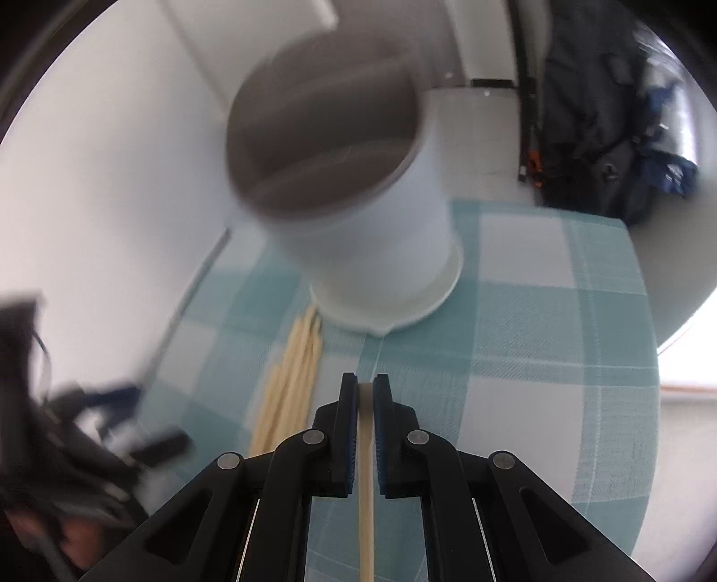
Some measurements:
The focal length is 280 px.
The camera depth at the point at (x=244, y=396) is 197 millimeters.
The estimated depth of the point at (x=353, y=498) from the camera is 137 millimeters.
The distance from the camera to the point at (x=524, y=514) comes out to 44 millimeters.
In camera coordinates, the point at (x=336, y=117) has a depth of 128 millimeters.
